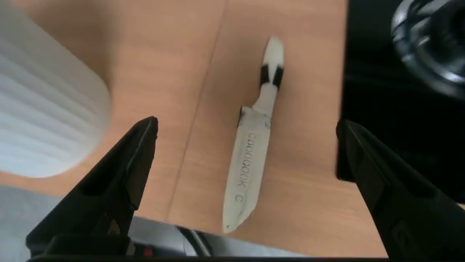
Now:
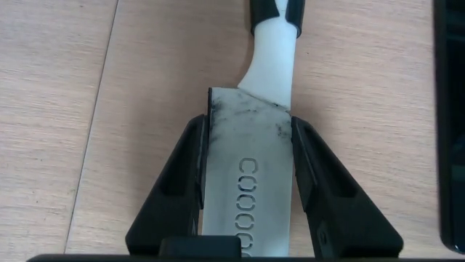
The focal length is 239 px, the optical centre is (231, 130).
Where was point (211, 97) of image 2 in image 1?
[241, 111]
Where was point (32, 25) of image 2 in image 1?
[171, 79]
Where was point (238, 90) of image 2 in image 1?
[251, 109]
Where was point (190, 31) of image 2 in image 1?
[235, 84]
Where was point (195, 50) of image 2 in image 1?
[236, 92]
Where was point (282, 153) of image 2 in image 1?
[267, 133]
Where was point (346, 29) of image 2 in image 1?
[306, 87]
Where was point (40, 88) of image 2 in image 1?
[172, 104]
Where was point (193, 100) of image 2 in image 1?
[234, 113]
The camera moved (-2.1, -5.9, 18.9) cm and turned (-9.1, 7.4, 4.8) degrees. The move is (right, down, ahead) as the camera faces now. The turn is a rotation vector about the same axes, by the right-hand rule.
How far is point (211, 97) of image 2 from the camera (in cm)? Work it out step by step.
Same point in image 1: (241, 111)
Lens distortion: small
Corrected for the turn = (241, 111) rotated by (9.1, -7.4, -4.8) degrees = (207, 72)
Shift in y = 72 - 97 = -25 px
Pixels from centre = 72 - 130 = -58 px
Depth = (focal length * move down - pixels from centre * move ahead) / shift = (239 * (-5.9) - (-58) * 18.9) / (-25) = (-1410.1 - (-1096.2)) / (-25) = -313.9 / (-25) = 12.6 cm
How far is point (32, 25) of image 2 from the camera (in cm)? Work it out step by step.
Same point in image 1: (171, 79)
Lens distortion: small
Corrected for the turn = (171, 79) rotated by (9.1, -7.4, -4.8) degrees = (127, 41)
Shift in x = 127 - 32 = 95 px
Pixels from centre = 127 - 231 = -104 px
Depth = (focal length * move right - pixels from centre * move ahead) / shift = (239 * (-2.1) - (-104) * 18.9) / 95 = (-501.9 - (-1965.6)) / 95 = 1463.7 / 95 = 15.4 cm
